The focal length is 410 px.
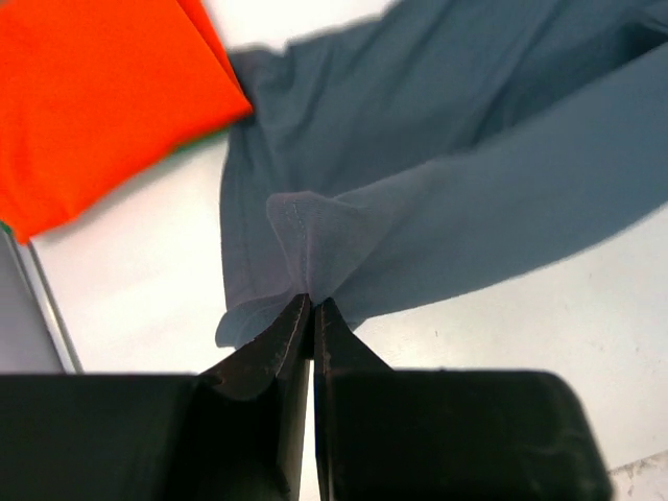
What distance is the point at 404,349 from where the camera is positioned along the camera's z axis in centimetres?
40.8

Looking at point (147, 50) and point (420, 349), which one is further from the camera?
point (420, 349)

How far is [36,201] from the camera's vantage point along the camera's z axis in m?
0.362

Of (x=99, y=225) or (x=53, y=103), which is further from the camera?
(x=99, y=225)

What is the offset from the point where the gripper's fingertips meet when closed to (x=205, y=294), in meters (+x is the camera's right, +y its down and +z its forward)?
(-0.120, 0.021, 0.262)

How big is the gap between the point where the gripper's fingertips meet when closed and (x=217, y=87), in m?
0.272

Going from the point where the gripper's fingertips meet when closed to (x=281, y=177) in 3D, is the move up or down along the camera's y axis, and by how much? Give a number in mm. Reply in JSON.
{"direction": "up", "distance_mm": 95}

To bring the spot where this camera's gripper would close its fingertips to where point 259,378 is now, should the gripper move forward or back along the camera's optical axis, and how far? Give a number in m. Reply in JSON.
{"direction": "back", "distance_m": 0.075}

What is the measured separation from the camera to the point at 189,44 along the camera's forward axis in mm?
341

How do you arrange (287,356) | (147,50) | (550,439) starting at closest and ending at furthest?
(550,439) → (287,356) → (147,50)

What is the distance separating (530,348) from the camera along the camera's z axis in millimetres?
404

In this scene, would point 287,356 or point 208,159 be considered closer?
point 287,356

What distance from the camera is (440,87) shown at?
399 mm

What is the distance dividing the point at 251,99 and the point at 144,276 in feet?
0.679

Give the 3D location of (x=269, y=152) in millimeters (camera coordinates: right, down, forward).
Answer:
(-59, -103, 403)

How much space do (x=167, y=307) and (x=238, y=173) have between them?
0.502 ft

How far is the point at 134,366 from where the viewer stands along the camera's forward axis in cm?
41.6

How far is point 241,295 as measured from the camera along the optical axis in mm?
404

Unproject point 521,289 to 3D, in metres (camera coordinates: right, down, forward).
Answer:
(0.190, 0.032, 0.403)

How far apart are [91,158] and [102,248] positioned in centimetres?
10.0

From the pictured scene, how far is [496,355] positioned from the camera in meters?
0.405

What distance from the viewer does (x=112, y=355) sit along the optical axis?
0.416 m

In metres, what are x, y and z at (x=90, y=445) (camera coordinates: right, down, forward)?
(-0.018, 0.014, 0.030)

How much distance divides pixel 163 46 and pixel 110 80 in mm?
54

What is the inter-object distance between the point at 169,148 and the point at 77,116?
80mm

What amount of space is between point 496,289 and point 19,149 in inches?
17.98

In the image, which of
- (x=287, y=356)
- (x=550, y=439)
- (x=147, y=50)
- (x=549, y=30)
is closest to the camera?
(x=550, y=439)
